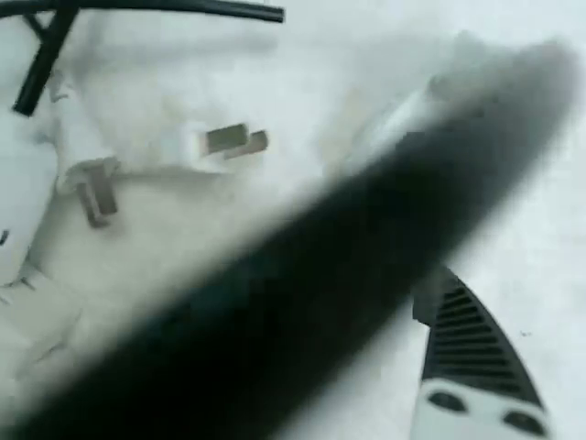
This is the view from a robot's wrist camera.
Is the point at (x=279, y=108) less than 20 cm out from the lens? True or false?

True.

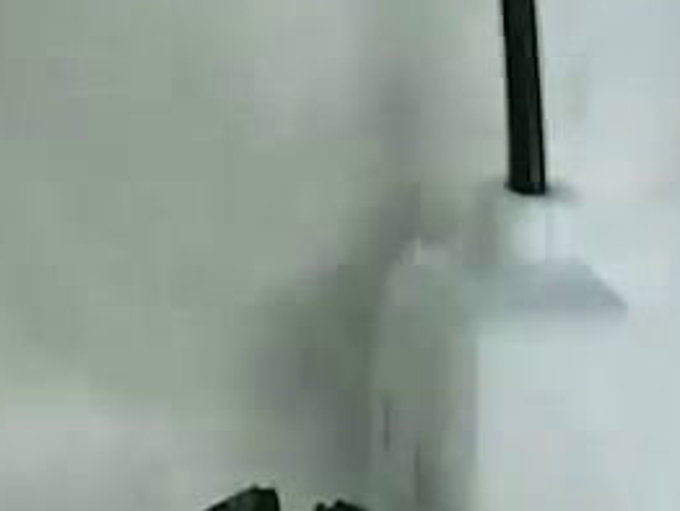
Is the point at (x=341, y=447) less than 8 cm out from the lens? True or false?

False.

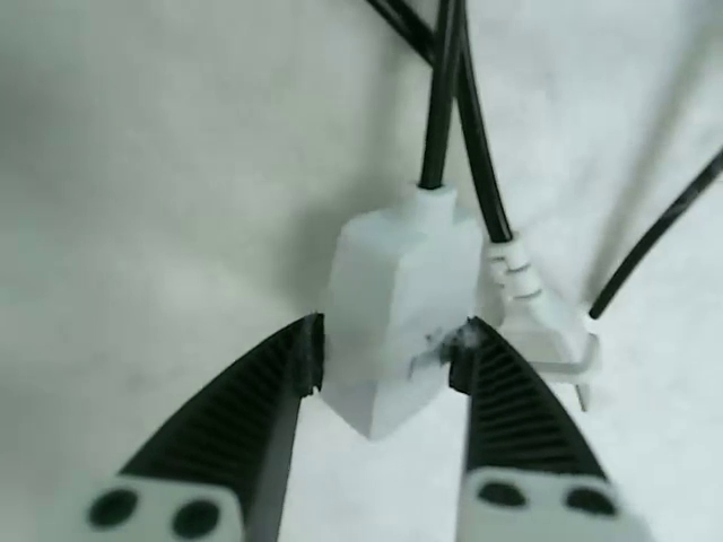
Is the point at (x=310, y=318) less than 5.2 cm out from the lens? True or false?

False.

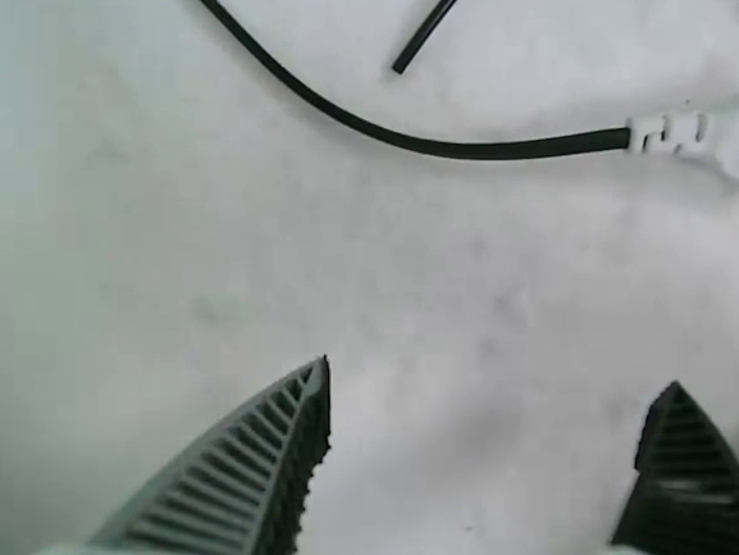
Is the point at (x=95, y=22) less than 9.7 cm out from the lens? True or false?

False.

